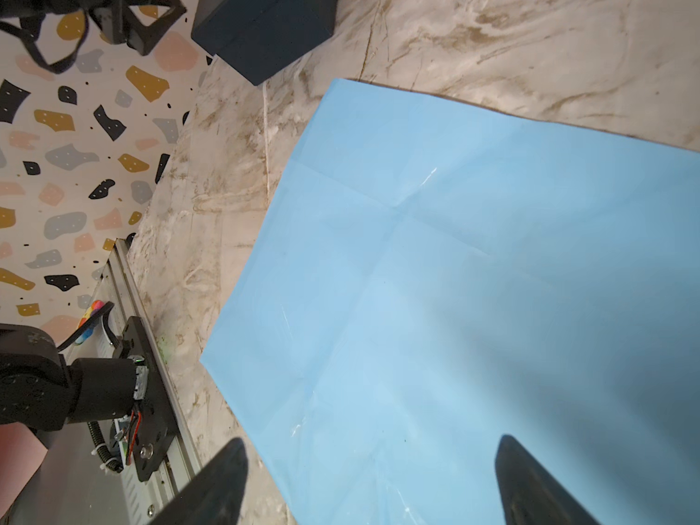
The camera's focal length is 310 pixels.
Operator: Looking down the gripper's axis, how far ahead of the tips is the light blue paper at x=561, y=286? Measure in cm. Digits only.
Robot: 6.8
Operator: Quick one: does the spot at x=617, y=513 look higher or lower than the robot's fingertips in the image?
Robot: lower
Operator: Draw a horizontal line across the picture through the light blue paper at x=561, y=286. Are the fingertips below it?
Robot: yes
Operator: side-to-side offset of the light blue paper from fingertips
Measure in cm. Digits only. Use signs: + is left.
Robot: -9.3
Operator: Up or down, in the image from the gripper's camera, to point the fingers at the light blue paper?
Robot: up
